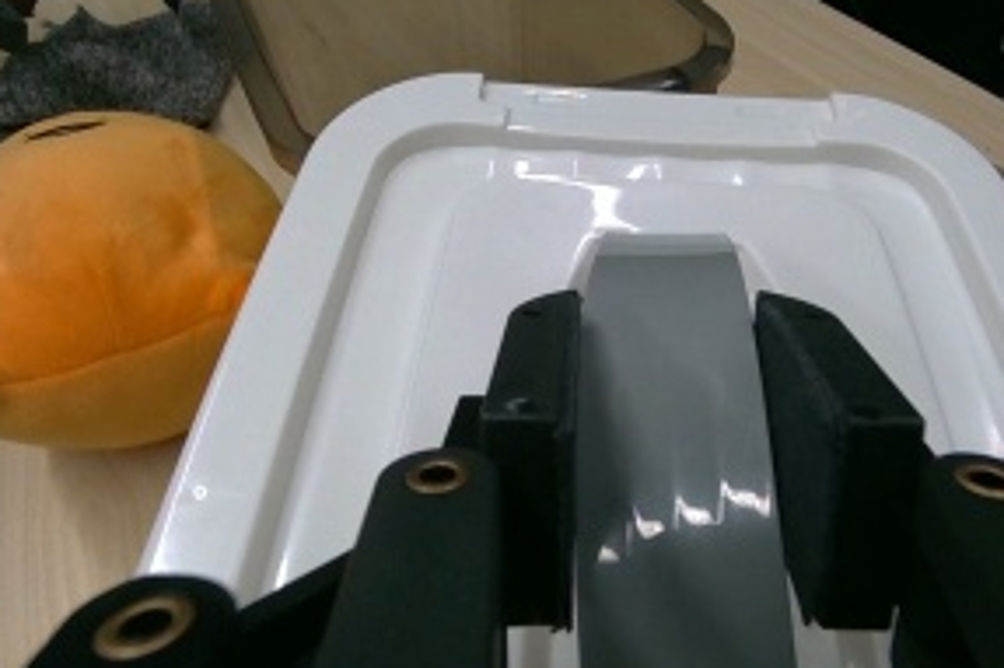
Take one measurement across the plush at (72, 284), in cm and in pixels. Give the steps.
Real span: about 12.9 cm
Edges: (7, 439), (143, 117)
Span in pixels = sqrt((143 - 7)^2 + (439 - 117)^2) = 350 px
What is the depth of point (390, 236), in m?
0.165
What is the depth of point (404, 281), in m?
0.156
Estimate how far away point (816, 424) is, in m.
0.077
